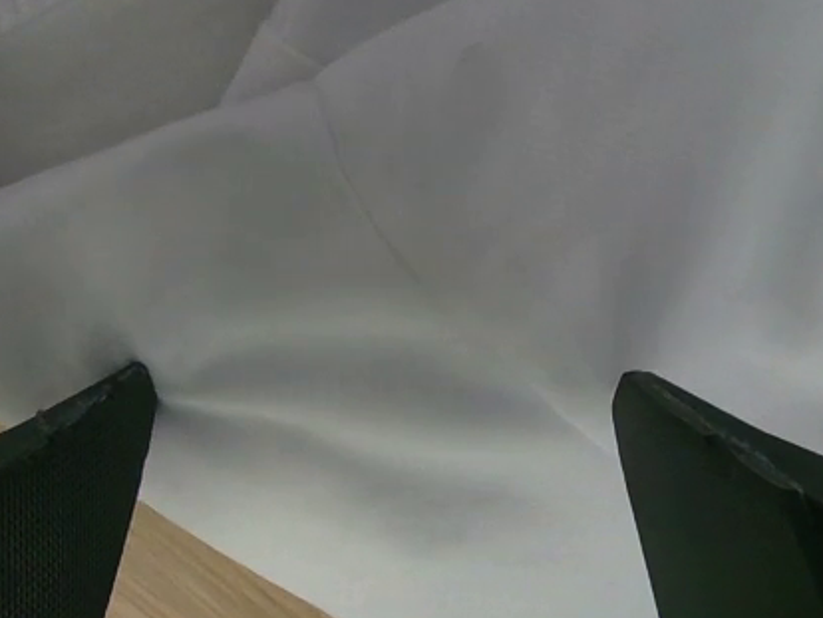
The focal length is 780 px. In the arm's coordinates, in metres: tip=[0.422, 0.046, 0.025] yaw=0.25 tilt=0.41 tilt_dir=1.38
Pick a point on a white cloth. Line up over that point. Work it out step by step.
White cloth: pixel (605, 96)
Going straight down, the gripper lands at: (383, 374)
Error right in the picture ≈ 0.040 m
Error up in the picture ≈ 0.053 m
Picture right, in the arm's axes = (cos(yaw), sin(yaw)) = (cos(0.25), sin(0.25)) = (0.969, 0.247)
Picture up, in the arm's axes = (-sin(yaw), cos(yaw)) = (-0.247, 0.969)
Move = error right × picture right + error up × picture up = 0.040 × (0.969, 0.247) + 0.053 × (-0.247, 0.969) = (0.026, 0.061) m
Target = tip + move = (0.422, 0.046) + (0.026, 0.061) = (0.448, 0.107) m
Length of the move = √(0.026² + 0.061²) = 0.066 m
Lined up before moving (within 0.02 m)? 0.066 ≥ 0.02, so no
